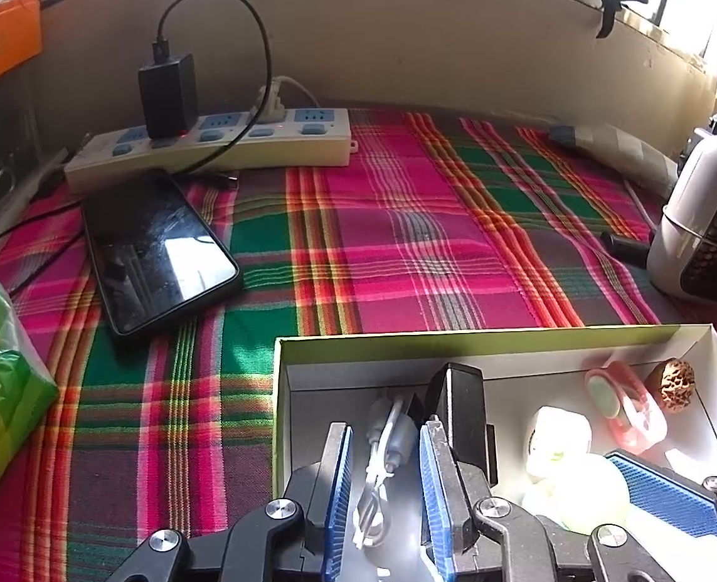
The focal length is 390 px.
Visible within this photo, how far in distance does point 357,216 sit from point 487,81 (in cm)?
31.0

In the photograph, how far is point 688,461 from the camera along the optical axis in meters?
0.134

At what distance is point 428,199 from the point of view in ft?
0.898

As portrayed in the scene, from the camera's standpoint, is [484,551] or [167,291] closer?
[484,551]

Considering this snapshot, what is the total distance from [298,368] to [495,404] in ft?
0.283

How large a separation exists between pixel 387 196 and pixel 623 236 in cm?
19.5

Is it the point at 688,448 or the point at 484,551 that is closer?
the point at 484,551

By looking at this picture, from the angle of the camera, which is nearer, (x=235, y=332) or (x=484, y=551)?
(x=484, y=551)

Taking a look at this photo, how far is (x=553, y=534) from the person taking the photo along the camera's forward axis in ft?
0.213

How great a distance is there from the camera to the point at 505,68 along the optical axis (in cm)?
39.6

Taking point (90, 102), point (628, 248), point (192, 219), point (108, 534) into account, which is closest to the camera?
point (108, 534)

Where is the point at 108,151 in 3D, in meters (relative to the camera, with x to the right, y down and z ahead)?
(-0.220, -0.129, 0.273)

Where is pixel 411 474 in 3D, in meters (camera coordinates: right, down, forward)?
(0.020, 0.069, 0.134)

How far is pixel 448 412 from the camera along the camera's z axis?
0.409 feet

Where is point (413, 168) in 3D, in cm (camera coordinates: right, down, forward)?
(4.4, -10.3, 31.0)

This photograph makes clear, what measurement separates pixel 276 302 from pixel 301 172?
13.5 cm

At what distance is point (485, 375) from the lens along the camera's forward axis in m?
0.161

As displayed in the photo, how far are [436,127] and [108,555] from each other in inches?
17.10

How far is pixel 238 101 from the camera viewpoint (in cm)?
38.6

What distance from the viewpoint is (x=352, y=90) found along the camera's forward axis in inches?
15.94

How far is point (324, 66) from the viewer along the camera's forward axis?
1.245 ft

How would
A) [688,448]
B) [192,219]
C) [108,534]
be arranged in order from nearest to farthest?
1. [108,534]
2. [688,448]
3. [192,219]

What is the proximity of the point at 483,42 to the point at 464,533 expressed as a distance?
47.8 centimetres
